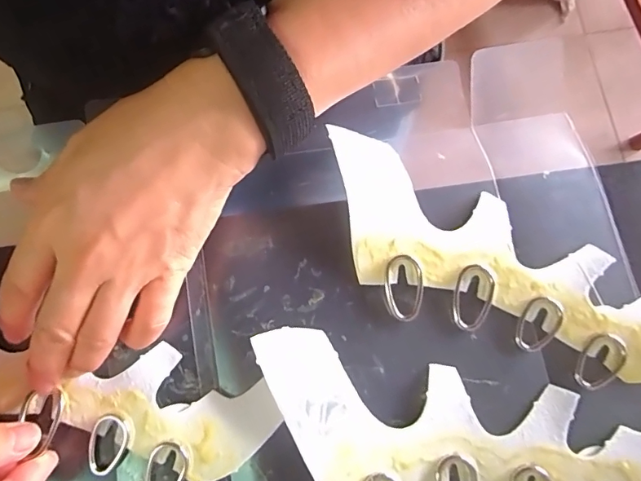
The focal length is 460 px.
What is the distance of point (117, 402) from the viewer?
0.734 feet

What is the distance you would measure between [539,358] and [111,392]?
8.55 inches

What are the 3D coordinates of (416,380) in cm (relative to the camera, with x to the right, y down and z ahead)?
(4.7, 7.0, 24.4)

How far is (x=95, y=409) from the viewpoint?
0.224m

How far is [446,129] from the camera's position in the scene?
27.7 centimetres

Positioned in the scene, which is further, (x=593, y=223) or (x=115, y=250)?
(x=593, y=223)

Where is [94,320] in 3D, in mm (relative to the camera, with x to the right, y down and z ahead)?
(-97, 34, 189)

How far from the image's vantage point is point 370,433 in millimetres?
229

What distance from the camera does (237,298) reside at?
0.782ft

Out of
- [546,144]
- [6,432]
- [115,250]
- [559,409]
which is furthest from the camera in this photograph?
[546,144]

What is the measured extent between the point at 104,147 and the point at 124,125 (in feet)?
0.039

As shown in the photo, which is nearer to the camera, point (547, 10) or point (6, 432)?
point (6, 432)

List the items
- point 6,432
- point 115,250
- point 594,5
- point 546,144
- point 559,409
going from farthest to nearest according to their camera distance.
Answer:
point 594,5 → point 546,144 → point 559,409 → point 6,432 → point 115,250

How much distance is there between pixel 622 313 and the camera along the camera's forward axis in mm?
256

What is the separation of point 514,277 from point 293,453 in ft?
0.465

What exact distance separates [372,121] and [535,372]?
0.518 feet

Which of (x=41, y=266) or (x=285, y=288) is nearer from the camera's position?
(x=41, y=266)

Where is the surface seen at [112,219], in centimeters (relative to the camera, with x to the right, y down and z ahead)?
(-8.2, -0.8, 17.2)

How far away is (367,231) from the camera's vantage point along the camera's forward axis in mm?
244

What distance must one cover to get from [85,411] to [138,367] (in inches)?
1.34

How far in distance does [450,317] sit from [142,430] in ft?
0.543

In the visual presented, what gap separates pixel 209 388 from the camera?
0.763 feet

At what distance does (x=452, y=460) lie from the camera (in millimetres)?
239
